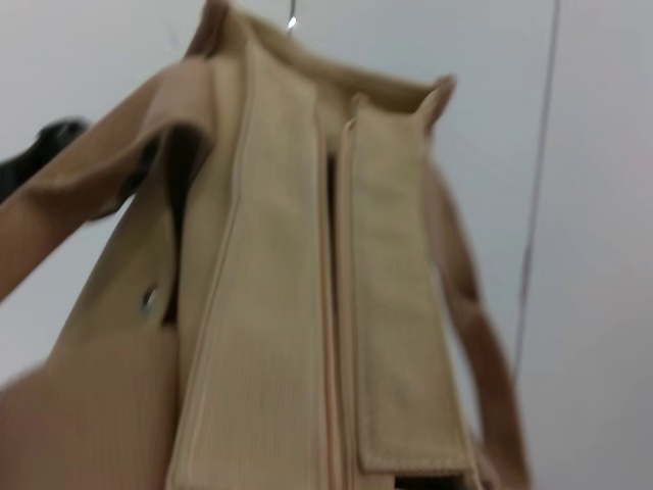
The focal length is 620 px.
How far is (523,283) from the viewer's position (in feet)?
2.099

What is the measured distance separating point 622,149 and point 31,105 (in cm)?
61.5

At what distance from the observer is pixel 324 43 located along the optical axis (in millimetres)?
694

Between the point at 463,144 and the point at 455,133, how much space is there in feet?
0.049

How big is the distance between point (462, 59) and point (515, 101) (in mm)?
72

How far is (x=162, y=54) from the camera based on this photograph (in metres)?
0.731

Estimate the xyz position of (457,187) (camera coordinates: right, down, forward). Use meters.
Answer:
(0.131, -0.063, 0.653)

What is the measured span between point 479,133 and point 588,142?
0.107 metres

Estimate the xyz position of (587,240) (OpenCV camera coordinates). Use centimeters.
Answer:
(25.1, -0.6, 61.6)

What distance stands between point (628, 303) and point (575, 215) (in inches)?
4.01

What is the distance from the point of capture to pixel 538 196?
0.644m

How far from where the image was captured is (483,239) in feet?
2.125

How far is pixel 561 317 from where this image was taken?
620mm

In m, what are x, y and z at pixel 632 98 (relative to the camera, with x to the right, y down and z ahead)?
(0.290, -0.144, 0.607)

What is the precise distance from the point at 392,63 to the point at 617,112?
23.4cm

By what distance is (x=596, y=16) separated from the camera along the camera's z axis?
0.633 meters

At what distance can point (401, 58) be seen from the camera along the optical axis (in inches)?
26.39

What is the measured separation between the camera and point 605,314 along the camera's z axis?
59.3cm
